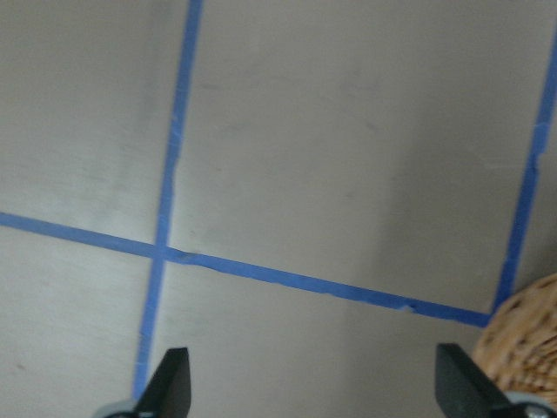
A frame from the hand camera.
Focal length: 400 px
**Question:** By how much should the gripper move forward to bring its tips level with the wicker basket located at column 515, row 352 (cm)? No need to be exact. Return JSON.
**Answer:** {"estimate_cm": 4}

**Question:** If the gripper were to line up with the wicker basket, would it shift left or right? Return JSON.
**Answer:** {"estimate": "right"}

